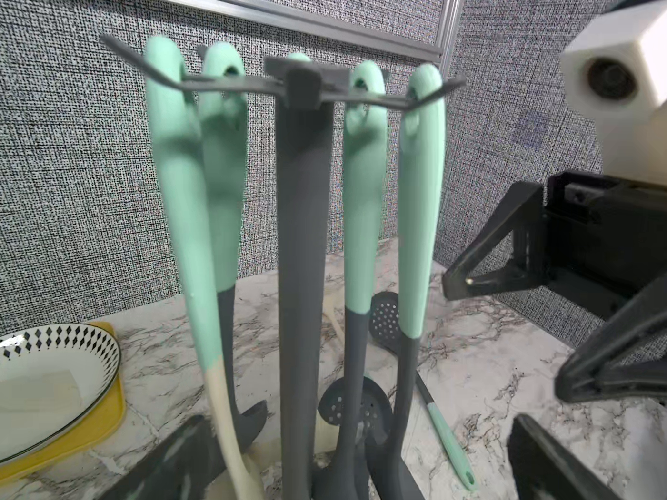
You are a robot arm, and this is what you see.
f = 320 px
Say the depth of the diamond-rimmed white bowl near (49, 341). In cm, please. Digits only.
48.4
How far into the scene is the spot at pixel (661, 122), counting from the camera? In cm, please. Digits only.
12.7
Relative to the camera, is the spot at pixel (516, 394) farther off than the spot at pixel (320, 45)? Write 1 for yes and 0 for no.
0
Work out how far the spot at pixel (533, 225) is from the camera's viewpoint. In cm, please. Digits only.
18.9
